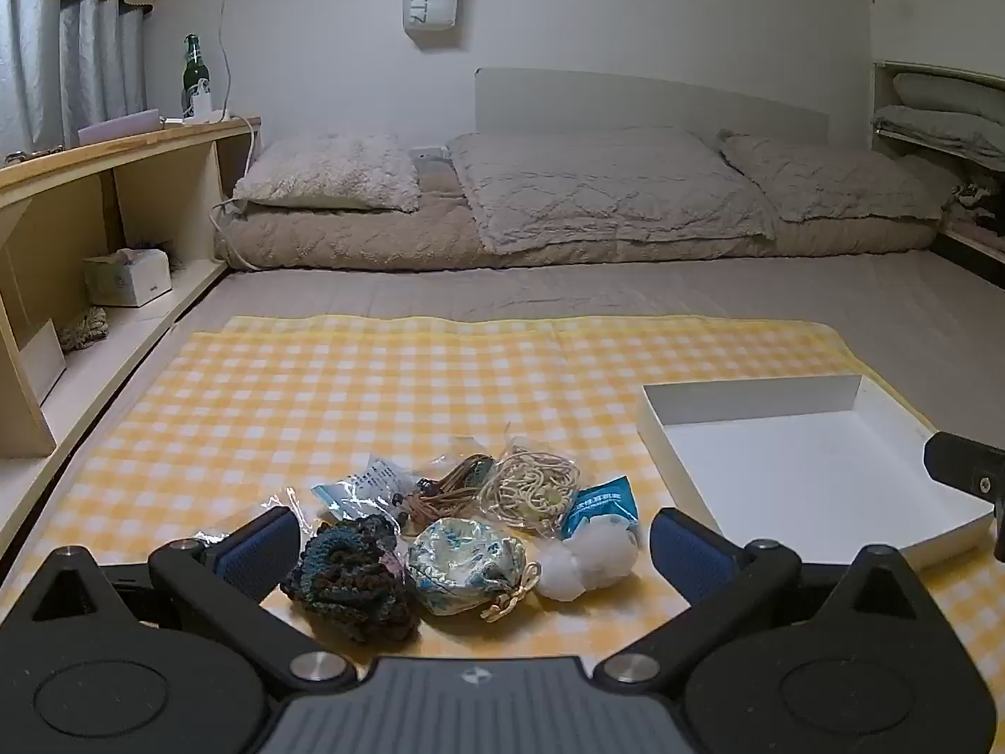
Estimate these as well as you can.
### What's the actual width across the blue-patterned silk pouch? Measure in cm.
8.5 cm

### Distance from camera: which is greater, the yellow checked cloth or the blue-patterned silk pouch?
the yellow checked cloth

### What is the distance between the camera and the green bottle? Measure in cm.
100.4 cm

### Estimate the distance between the camera and the empty white shallow box @ [811, 474]. Measure in cm.
44.4 cm

### Estimate how far from the lens the tissue box @ [128, 278] is. Measure in cm.
72.4 cm

